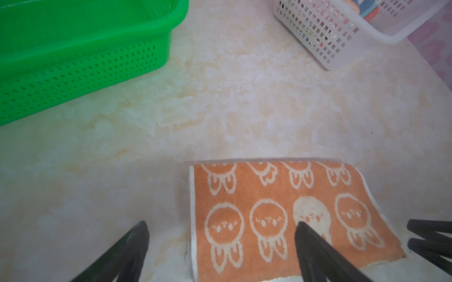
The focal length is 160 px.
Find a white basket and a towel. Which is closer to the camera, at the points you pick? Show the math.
White basket: pixel (317, 36), depth ≈ 30.8 cm
Towel: pixel (281, 215), depth ≈ 21.0 cm
Depths: 21.0 < 30.8
Closer to the camera: towel
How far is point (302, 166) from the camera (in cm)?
23.5
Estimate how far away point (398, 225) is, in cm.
25.2
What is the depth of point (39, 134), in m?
0.209
